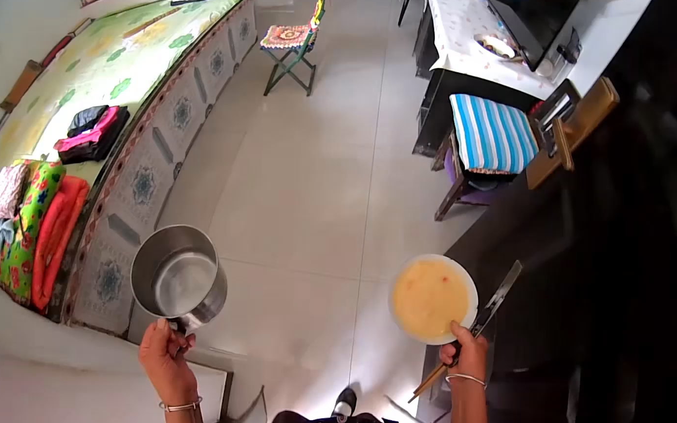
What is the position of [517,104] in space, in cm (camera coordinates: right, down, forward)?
(136.0, -86.5, 194.3)

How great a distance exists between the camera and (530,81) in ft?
3.646

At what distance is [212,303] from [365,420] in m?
0.316

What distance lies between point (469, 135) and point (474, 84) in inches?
23.37

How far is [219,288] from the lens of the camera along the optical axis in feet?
1.396

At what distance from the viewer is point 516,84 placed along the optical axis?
1.124m

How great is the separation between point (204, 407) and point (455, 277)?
1.120 meters

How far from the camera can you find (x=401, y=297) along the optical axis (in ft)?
1.529

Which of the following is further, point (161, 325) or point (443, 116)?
point (443, 116)

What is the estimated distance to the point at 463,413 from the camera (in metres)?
0.340

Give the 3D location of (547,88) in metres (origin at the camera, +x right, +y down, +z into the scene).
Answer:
(0.974, -0.615, 1.107)

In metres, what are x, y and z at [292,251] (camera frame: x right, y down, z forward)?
(-0.223, 0.191, 1.431)

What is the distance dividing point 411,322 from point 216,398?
102.2 centimetres

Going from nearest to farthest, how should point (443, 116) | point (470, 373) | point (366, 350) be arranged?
point (470, 373), point (366, 350), point (443, 116)

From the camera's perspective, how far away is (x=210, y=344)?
125.4 centimetres

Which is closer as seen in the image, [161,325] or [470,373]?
[161,325]

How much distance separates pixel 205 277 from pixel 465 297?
42.8 centimetres

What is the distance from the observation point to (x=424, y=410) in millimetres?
1034

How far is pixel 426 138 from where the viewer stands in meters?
1.716

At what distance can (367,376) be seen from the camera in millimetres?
1233

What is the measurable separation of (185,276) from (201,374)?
0.904 meters

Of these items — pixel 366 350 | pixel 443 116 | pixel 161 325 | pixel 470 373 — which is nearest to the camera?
pixel 161 325
